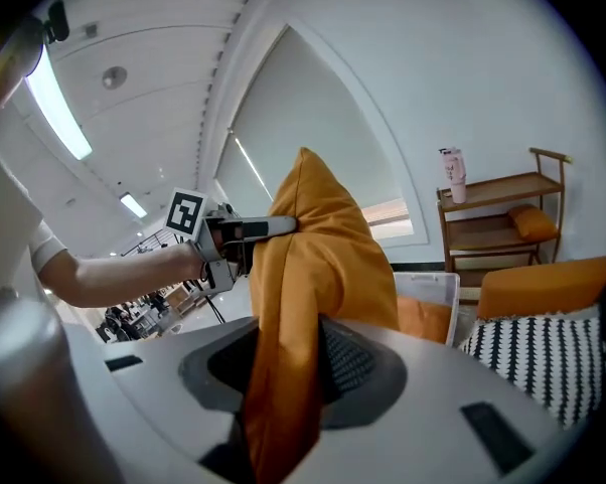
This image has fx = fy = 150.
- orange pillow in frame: true
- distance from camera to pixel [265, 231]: 19.5 cm
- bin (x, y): [426, 293]
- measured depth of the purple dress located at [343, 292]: can't see any purple dress
